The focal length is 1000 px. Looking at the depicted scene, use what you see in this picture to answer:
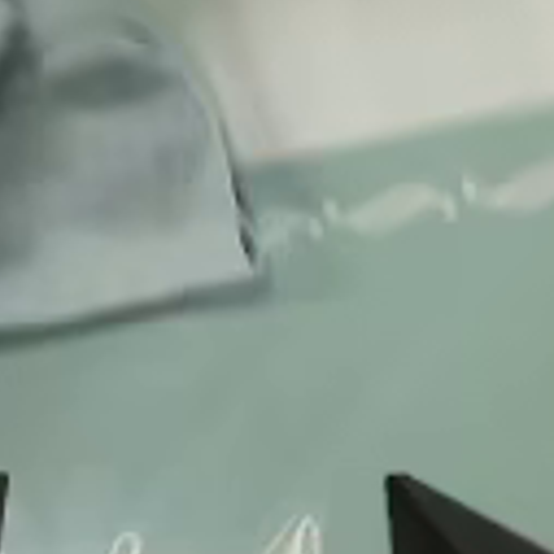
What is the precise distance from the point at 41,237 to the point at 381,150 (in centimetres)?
11.2

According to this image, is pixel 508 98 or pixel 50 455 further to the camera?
pixel 50 455

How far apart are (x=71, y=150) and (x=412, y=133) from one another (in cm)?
10.1

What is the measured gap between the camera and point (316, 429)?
11.51 inches

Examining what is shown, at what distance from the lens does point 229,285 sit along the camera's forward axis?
0.287m

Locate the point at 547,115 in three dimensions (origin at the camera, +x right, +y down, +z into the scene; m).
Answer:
(0.063, -0.037, 0.241)

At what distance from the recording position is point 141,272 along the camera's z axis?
0.295 metres

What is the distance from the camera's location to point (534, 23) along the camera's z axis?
23.4 cm

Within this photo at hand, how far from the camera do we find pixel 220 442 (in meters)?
0.307

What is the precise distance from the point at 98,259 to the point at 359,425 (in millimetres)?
92

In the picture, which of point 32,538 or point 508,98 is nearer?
point 508,98

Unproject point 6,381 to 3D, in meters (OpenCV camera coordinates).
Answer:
(-0.092, 0.036, 0.334)

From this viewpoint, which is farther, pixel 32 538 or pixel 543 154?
pixel 32 538

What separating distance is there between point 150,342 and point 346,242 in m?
0.073

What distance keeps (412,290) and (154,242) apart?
0.076 metres

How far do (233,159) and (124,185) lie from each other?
35 millimetres

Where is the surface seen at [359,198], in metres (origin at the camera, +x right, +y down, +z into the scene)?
(0.021, -0.020, 0.264)

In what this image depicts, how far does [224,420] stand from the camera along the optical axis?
0.995 ft

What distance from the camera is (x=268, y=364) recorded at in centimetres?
29.1

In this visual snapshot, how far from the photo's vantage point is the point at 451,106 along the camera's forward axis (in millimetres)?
248

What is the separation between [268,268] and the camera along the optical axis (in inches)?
11.06
